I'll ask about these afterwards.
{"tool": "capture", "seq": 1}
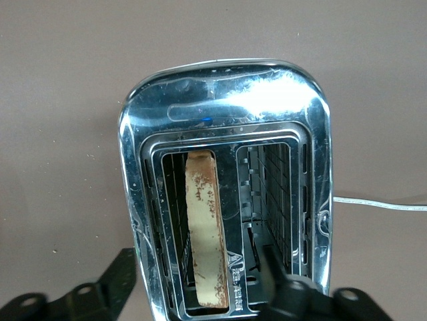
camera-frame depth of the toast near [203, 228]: 170 millimetres
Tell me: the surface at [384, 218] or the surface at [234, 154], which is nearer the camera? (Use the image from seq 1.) the surface at [234, 154]
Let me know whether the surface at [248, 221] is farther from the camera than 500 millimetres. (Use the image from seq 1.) nope
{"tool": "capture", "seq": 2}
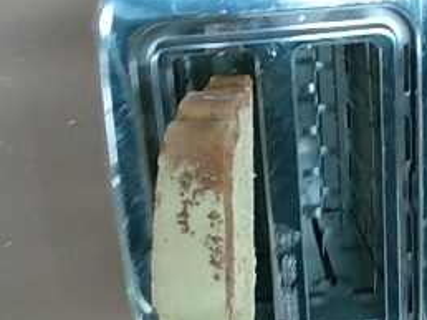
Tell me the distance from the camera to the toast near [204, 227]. 142 millimetres
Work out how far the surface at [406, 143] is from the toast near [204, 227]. 165 millimetres
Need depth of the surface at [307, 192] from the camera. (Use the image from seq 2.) 401 millimetres
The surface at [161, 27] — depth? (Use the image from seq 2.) 261 millimetres
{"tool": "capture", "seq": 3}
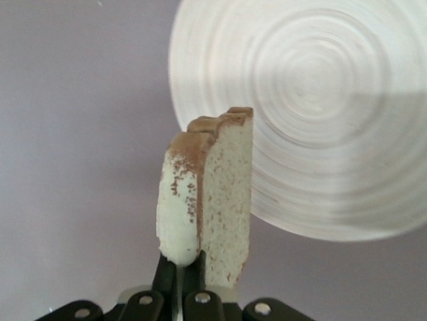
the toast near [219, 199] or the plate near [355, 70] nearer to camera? the toast
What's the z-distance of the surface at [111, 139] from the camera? 549 millimetres
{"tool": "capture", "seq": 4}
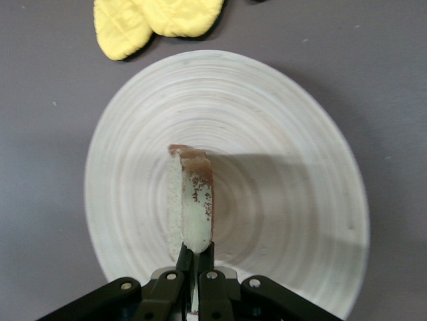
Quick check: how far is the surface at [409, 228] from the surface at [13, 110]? 607 millimetres
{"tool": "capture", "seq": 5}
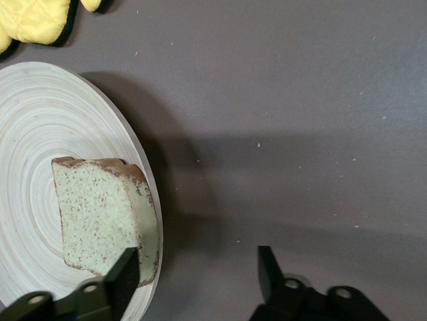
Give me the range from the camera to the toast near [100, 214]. 223 millimetres
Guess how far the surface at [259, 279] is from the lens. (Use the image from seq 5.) 144 millimetres
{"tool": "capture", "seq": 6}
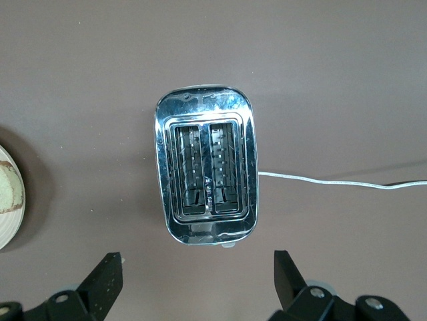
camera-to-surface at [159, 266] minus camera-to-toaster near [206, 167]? 215 millimetres
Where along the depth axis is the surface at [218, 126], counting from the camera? 425 millimetres
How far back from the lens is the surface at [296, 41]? 539 millimetres
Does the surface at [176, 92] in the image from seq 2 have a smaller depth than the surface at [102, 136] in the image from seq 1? yep
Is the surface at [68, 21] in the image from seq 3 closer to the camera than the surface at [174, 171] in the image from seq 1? nope
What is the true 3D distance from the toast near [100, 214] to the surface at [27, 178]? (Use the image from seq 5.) 157 millimetres
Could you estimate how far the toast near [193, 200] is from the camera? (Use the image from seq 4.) 141 millimetres
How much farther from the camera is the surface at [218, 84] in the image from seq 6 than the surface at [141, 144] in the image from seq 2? 272 millimetres
